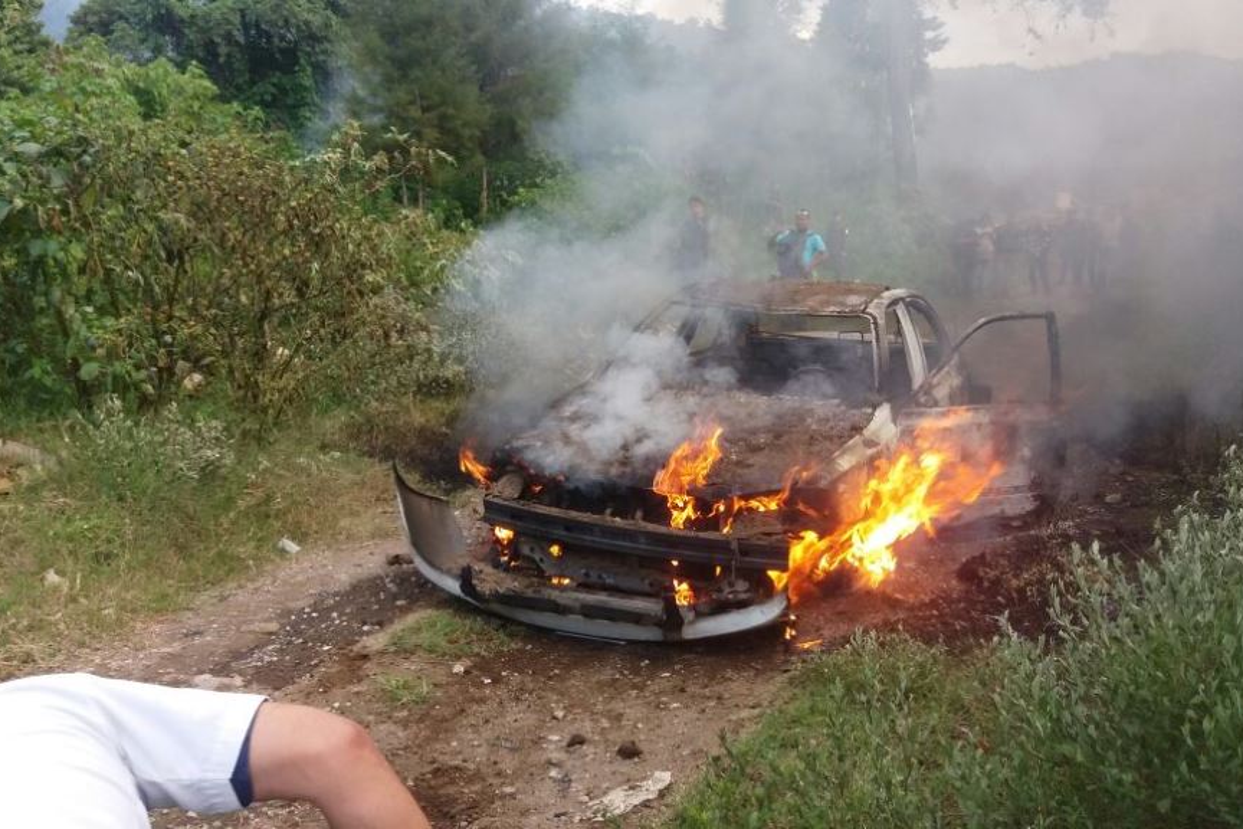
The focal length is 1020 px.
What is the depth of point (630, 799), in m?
3.965
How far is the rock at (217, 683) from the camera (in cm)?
504.7
